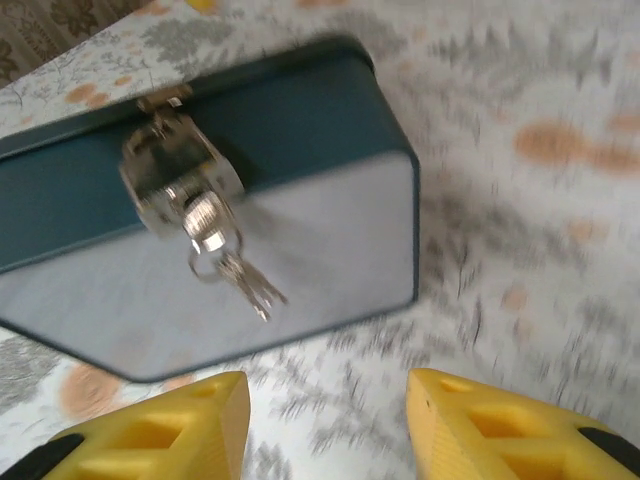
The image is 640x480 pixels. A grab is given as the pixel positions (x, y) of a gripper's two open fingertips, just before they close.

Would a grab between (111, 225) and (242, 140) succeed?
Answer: Yes

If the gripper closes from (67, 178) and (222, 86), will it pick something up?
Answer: No

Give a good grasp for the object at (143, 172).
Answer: [[107, 215], [240, 134]]

